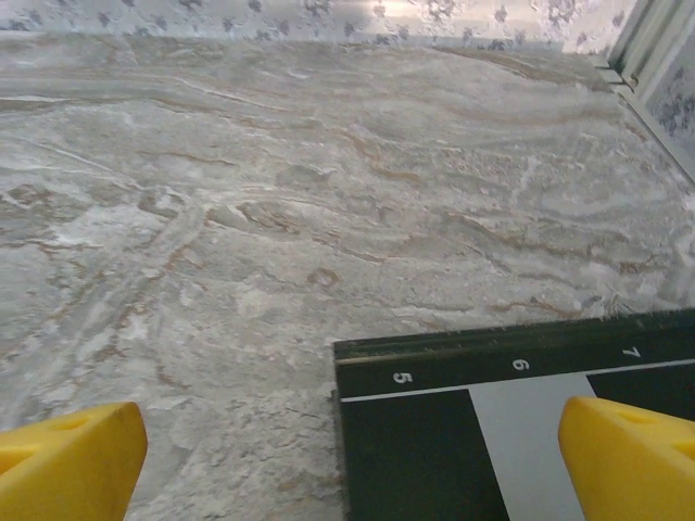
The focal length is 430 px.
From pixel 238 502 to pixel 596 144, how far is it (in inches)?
12.03

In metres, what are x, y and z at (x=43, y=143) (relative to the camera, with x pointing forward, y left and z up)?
(0.267, 0.194, 0.075)

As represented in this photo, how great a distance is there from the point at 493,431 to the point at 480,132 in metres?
0.23

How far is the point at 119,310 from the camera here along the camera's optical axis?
19.1cm

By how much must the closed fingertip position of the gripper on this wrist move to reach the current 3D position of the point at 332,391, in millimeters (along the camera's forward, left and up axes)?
(78, 8, -17)

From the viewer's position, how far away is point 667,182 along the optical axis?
0.27 metres

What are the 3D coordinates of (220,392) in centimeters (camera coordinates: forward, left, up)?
(16.9, 5.1, -5.3)

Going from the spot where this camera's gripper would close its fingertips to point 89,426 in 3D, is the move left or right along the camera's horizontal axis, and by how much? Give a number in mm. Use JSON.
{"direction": "left", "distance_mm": 50}

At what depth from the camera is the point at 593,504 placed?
0.08m

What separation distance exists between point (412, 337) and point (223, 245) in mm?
120

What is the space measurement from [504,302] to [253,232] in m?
0.13

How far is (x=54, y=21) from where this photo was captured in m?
0.39

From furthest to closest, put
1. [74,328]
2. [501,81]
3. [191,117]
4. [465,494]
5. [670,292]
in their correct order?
[501,81] → [191,117] → [670,292] → [74,328] → [465,494]

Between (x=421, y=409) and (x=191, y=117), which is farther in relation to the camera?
(x=191, y=117)

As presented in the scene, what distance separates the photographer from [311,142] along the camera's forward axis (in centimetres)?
27.9

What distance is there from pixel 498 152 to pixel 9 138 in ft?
1.04

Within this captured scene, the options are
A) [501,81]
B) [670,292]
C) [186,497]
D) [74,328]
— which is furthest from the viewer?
[501,81]

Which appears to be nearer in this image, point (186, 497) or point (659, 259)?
point (186, 497)

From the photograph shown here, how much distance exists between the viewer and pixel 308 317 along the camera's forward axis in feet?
0.64

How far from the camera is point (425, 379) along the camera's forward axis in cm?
13.3

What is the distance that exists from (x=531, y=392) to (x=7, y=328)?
21.2cm

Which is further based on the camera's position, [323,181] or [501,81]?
[501,81]

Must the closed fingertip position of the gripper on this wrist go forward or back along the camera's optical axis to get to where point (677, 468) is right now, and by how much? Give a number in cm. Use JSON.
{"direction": "back", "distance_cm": 3.1}

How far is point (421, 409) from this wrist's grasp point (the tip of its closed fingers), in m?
0.04

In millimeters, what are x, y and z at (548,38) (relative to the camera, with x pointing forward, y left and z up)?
(416, -198, 221)

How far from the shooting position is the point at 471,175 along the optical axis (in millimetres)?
265

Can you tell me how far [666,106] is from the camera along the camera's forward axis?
0.40 metres
